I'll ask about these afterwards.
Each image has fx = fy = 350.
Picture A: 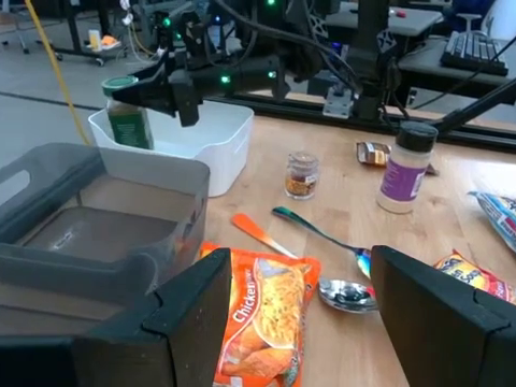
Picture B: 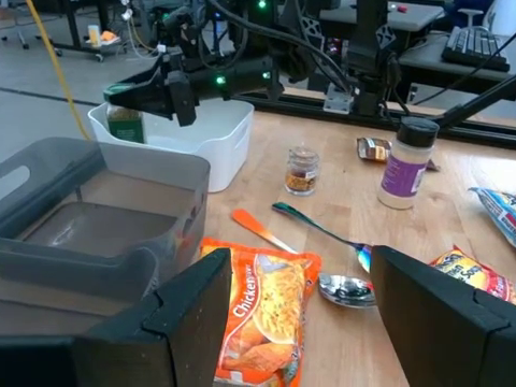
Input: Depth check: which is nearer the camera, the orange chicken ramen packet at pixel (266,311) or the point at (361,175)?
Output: The orange chicken ramen packet at pixel (266,311)
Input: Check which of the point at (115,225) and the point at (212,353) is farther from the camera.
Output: The point at (115,225)
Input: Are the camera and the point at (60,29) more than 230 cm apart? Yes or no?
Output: Yes
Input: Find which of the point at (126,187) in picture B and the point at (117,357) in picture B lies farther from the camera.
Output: The point at (126,187) in picture B
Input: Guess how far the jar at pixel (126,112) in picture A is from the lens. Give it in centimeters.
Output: 43.9 cm
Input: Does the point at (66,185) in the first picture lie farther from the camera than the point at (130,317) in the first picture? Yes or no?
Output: Yes
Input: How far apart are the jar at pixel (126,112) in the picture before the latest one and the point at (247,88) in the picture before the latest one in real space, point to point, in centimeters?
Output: 15.4 cm
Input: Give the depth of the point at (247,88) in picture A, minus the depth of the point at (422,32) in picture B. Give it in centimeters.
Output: -62.0 cm
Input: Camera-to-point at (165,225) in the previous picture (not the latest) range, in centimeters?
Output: 39.9 cm
